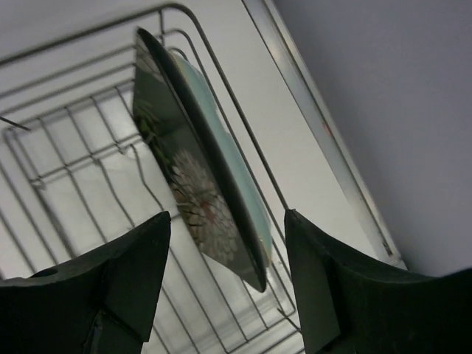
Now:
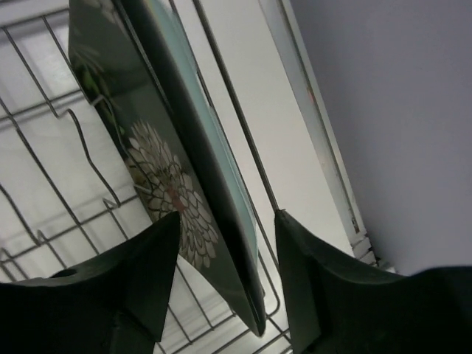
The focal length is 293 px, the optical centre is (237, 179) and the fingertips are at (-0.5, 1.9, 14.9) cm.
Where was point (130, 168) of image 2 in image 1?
[173, 191]
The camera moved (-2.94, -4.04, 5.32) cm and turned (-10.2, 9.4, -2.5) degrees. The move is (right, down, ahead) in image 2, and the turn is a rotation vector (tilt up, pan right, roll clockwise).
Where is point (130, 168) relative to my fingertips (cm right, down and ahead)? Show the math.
Same point in image 1: (173, 191)
Lens distortion: small
Without the rotation = (173, 191) rotated by (10.2, -9.4, 2.5) degrees = (120, 134)
Parallax in y = 134 − 168 = -34 px
Pixels from centre = 134 − 179 = -45 px
Depth = (focal length × move down − pixels from centre × move ahead) ÷ parallax = (293 × (-4.04) − (-45) × 5.32) ÷ (-34) = (-1183.72 − (-239.4)) ÷ (-34) = -944.32 ÷ (-34) = 27.8 cm
Right of the camera = (x − centre x) × depth ÷ focal length = (130 − 237) × 27.8 ÷ 293 = -10.2 cm
Down from the camera = (y − centre y) × depth ÷ focal length = (168 − 179) × 27.8 ÷ 293 = -1.0 cm
Offset = (right, down, depth) − fingertips = (-10.2, -1.0, 27.8) − (-0.5, 1.9, 14.9) = (-9.7, -2.9, 12.9) cm
Between the fingers? no
